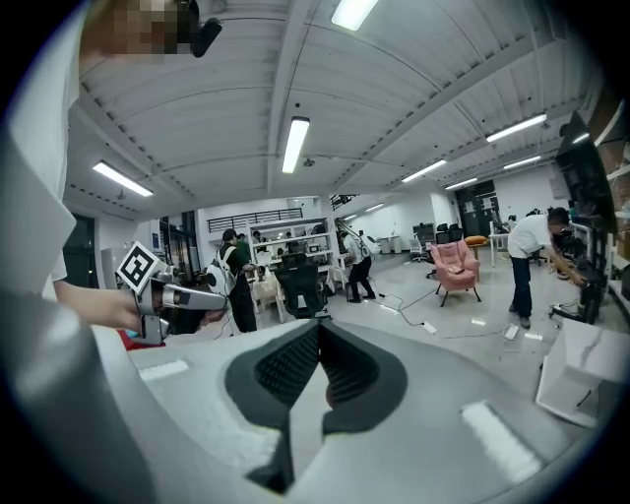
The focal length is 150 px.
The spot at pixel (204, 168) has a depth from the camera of 217 cm.
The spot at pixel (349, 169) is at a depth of 339 cm.
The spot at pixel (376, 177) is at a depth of 411 cm.
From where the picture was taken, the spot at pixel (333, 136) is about 213 cm away.
